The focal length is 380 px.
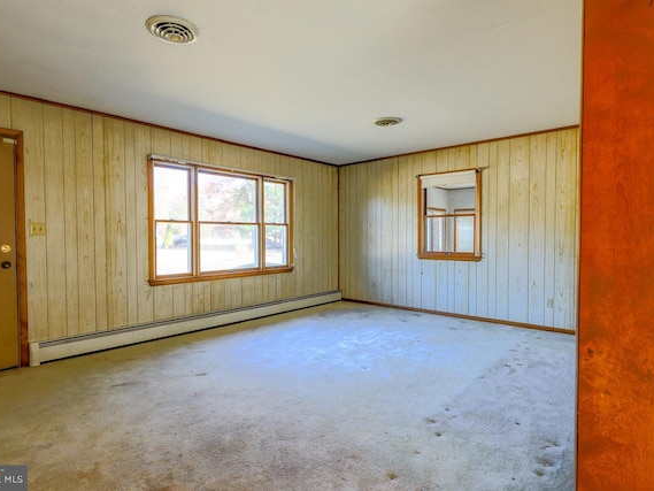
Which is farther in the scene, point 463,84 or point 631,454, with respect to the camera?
point 463,84

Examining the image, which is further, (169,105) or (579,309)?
(169,105)

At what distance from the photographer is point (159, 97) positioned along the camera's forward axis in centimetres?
342

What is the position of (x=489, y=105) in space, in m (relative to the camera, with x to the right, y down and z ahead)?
(1.59, -1.38, 3.76)

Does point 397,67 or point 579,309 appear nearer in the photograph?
point 579,309

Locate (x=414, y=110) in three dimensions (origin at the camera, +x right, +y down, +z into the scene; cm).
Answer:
(89, -138, 389)

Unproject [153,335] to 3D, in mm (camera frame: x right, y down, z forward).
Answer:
(-1977, 1018, 4227)

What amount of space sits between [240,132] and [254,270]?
1906 millimetres

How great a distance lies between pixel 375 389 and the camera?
115 inches

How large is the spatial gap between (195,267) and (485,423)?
141 inches

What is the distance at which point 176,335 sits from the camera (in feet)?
14.5

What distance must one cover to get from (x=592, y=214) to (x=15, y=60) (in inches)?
144

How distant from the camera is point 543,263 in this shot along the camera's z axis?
4755mm

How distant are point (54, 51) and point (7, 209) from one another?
1.58 metres

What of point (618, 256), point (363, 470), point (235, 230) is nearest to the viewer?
point (618, 256)

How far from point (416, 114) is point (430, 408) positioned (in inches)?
113

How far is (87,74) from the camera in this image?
2.92 metres

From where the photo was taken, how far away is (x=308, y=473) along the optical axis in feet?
6.14

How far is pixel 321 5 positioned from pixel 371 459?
2.49 meters

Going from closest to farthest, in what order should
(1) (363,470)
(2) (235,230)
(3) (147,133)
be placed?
1. (1) (363,470)
2. (3) (147,133)
3. (2) (235,230)

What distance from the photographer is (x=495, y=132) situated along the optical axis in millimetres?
4737

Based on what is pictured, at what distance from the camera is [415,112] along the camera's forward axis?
3.93m

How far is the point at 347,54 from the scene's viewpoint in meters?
2.69
